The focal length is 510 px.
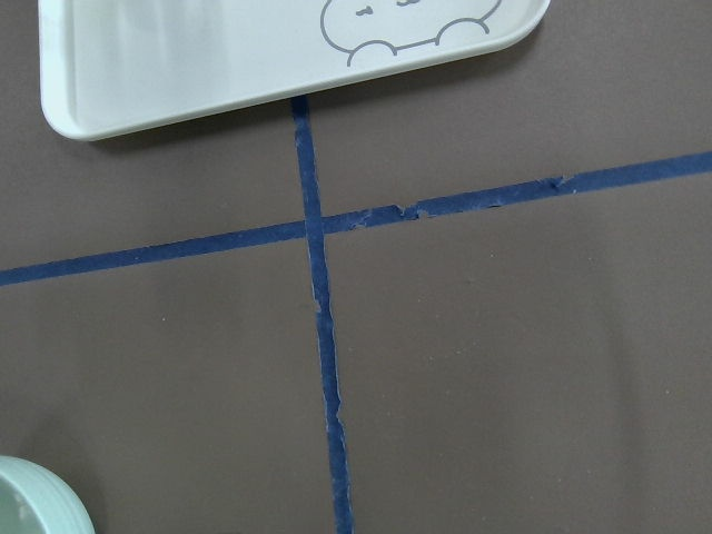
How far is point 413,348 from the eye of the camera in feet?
0.893

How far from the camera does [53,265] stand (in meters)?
0.330

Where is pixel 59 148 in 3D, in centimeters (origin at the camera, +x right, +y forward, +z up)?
(-19.5, 33.7, 7.7)

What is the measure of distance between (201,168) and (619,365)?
253 mm

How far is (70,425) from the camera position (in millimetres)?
316

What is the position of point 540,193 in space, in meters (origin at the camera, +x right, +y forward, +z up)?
(0.094, 0.265, 0.037)

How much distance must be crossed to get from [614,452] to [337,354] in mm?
144

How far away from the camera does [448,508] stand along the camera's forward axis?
26.1cm

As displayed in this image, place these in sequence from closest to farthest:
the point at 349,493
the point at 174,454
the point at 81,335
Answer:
the point at 349,493 → the point at 174,454 → the point at 81,335

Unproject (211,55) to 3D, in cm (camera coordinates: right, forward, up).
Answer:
(-8.9, 31.4, 12.8)

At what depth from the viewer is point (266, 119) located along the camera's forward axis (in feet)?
0.998

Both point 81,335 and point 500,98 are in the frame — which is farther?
point 81,335

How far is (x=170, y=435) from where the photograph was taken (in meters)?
0.300

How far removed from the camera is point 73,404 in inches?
12.47

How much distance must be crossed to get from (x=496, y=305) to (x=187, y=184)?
19.4 centimetres

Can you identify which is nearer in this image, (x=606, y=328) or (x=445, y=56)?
(x=606, y=328)

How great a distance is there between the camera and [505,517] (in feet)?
0.834

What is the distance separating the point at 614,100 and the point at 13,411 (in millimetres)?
397

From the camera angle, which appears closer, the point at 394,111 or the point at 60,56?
the point at 394,111

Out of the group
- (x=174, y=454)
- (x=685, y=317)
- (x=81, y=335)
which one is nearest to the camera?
(x=685, y=317)

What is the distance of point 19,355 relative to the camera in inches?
12.97

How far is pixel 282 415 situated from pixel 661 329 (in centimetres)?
19.8

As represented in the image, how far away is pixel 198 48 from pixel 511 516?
0.317 meters
